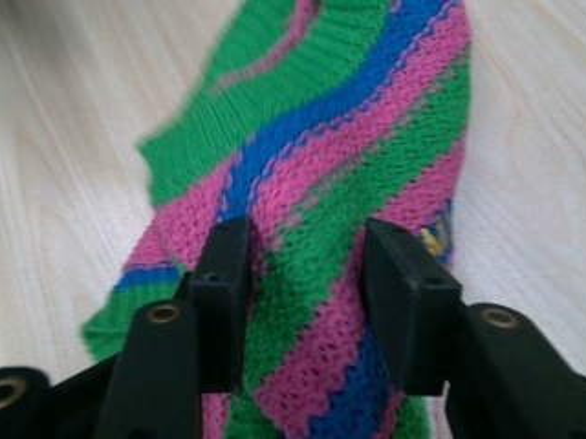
Q1. does the point at (583,266) sit further than 20 centimetres away from the lens
True or false?
A1. false

Q2. What depth does the camera see the point at (79,386) at, in centimetres? No need to be exact. Say it as you would aloud.
A2. six centimetres

Q3. How far into the scene is the point at (519,308), counting from the camera, in centimetres? No need to be exact. Say it as you would aloud.
A3. thirteen centimetres

